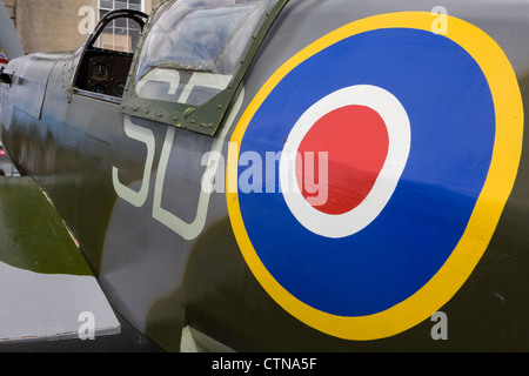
**Which is nearest the camera out of the yellow outer ring at [481, 209] and the red circle? Format: JSON**
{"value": "yellow outer ring"}

**Report the point-to-point distance between the white ring at [384, 175] and the yellow outer ring at [481, 209]. [metres] Format: JSON**
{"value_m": 0.27}

**Need depth of the raf roundel at [377, 172] from the camera. [metres] Format: JSON**
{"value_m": 2.02}

**Quick sanity check: point [169, 111] more than 6.8 m out from the camera? Format: JSON**
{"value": false}

**For point [408, 55] and point [165, 170], which is farther from the camera? Format: JSON**
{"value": "point [165, 170]"}

**How far is the red circle at [343, 158] located from the raf roundel at [377, 172] (metres)? Format: JSON**
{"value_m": 0.12}

